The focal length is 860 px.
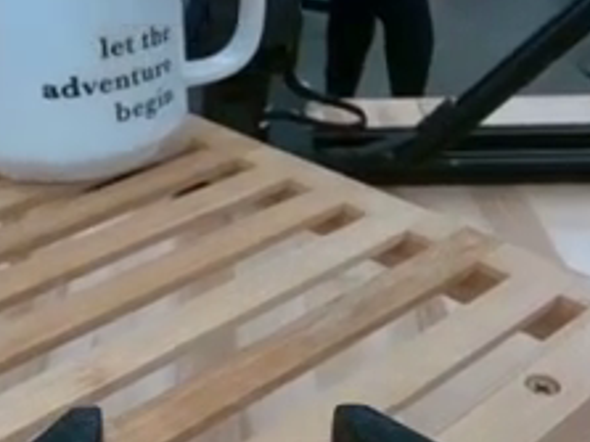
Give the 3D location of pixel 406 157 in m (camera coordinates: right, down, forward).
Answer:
(0.082, -0.048, 0.703)

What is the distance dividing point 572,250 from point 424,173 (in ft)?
0.427

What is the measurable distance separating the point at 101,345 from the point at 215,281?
4.9 centimetres

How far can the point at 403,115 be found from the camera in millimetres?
822

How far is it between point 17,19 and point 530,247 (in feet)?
1.441

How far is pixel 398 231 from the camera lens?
29.2 cm

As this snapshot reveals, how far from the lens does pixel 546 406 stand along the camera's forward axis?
21.8 centimetres

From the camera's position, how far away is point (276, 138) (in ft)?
2.143

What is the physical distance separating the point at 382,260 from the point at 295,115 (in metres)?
0.382

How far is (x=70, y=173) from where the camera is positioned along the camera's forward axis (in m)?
0.310

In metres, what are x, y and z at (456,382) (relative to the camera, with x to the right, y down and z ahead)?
(0.040, 0.041, 0.225)

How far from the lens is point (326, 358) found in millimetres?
230

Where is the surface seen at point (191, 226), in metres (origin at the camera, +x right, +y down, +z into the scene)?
(-0.036, 0.002, 0.294)

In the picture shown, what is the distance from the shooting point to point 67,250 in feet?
0.889

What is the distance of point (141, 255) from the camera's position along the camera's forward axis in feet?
0.915

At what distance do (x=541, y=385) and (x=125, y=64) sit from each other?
0.566 ft

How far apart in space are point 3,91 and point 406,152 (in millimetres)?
448

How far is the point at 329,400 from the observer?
0.215 m
